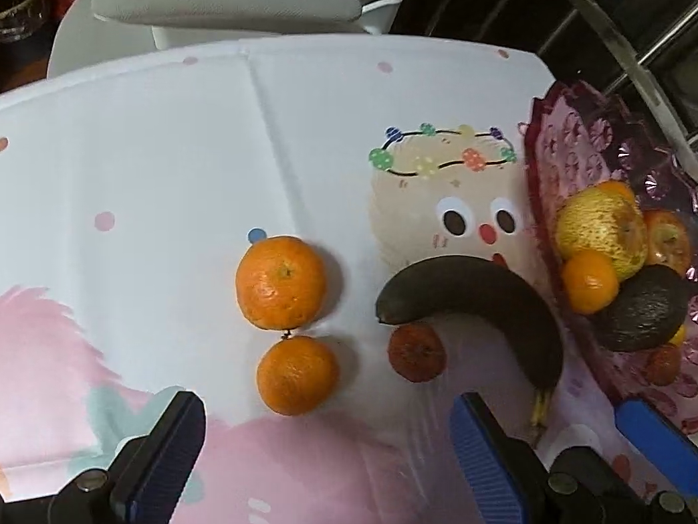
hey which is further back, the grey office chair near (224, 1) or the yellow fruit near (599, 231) The grey office chair.
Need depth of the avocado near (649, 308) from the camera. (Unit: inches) Around 8.2 inches.
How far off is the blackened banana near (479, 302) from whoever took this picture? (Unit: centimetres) Around 22.2 centimetres.
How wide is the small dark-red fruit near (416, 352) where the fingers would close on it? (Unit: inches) Around 1.2 inches.
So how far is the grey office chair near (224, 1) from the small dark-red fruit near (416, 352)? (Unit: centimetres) Around 28.8 centimetres.
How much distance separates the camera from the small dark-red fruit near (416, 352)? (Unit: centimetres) Around 20.2 centimetres.
